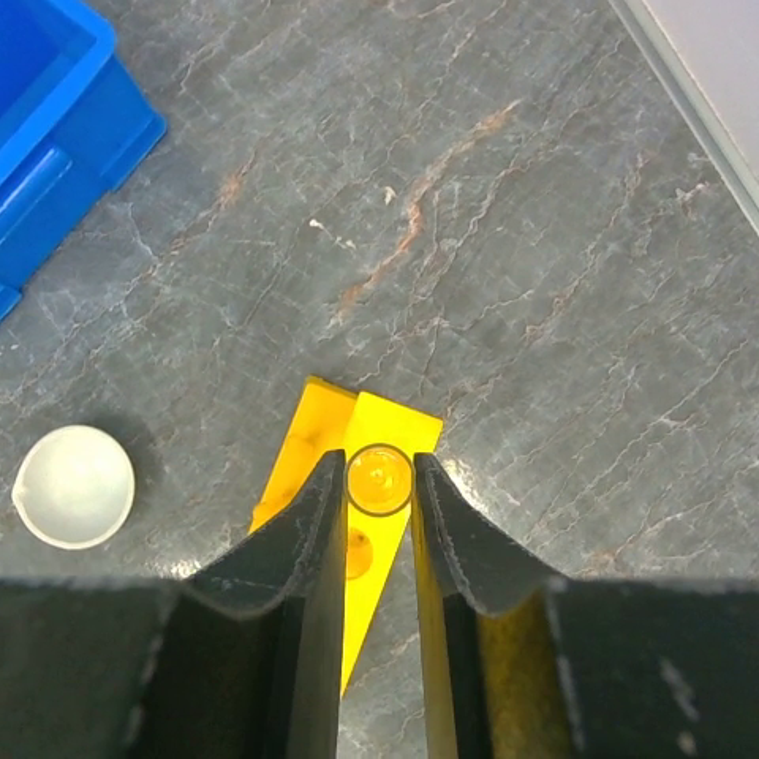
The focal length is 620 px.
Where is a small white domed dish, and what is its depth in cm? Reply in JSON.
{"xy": [73, 490], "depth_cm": 33.8}
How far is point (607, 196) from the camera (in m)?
0.37
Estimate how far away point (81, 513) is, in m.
0.34
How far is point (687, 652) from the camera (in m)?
0.03
